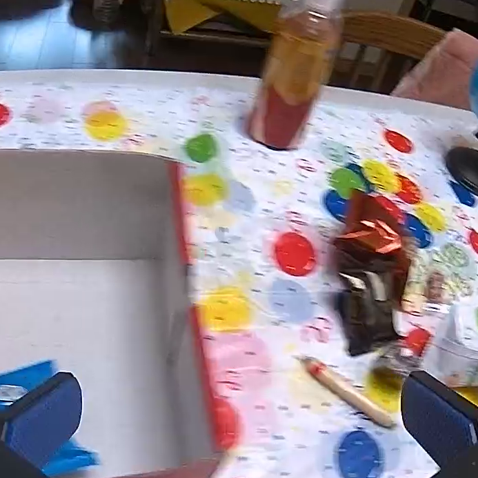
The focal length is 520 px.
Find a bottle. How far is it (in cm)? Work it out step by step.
Location: (296, 70)
Endpoints: (266, 56), (329, 76)
Span in pixels = sqrt((329 - 266)**2 + (76 - 56)**2) = 66 px
Real span ~ 6.8 cm
Distance from the camera = focal length * real span / span in pixels = 520 * 6.8 / 66 = 53.6 cm
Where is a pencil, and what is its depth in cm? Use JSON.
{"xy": [348, 390], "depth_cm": 37.7}
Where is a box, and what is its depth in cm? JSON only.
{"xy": [5, 216], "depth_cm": 35.6}
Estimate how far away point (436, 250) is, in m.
0.516
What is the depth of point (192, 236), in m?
0.453
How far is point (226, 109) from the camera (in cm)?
59.4
